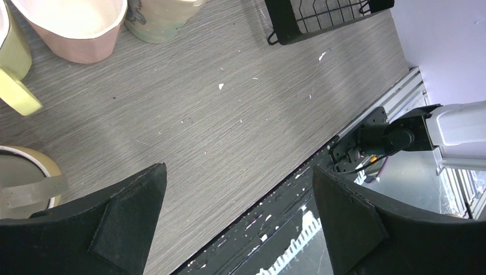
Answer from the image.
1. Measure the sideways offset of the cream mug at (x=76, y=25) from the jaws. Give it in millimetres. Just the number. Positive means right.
-186
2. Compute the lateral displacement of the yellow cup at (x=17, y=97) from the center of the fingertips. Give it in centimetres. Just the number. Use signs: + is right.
-17.0
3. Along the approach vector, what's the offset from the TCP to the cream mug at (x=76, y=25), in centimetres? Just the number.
19.5
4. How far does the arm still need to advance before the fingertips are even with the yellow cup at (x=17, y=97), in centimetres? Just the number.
6.3
